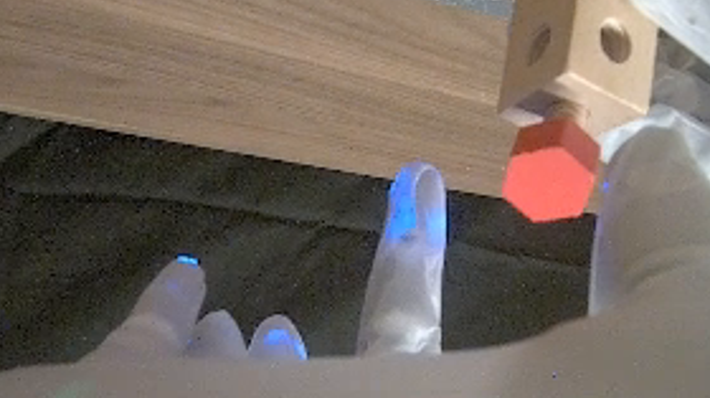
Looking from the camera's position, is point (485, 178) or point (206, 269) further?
point (485, 178)

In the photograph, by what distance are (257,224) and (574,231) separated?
396 mm

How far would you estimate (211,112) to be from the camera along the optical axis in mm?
492

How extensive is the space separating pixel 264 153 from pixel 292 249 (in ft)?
0.29

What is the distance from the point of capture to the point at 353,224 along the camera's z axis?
0.60 metres

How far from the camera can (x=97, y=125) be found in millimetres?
514

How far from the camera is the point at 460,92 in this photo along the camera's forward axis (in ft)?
1.50

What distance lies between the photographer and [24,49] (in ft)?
1.37

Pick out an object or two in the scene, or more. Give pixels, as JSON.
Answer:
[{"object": "red-headed screw", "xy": [548, 171]}]

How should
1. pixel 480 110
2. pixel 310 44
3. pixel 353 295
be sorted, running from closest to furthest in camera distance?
pixel 310 44 < pixel 480 110 < pixel 353 295

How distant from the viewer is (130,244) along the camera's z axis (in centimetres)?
50.9

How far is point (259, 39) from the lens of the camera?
15.89 inches

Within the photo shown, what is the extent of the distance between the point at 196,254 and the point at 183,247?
0.01 m

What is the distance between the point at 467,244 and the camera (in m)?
0.64

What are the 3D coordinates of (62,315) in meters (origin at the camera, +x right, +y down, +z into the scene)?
(-0.252, 0.094, 0.473)

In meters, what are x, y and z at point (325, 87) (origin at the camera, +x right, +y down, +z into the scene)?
(-0.023, -0.074, 0.454)

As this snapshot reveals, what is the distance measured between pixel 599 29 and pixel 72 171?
465 millimetres

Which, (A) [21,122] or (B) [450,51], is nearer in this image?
(B) [450,51]
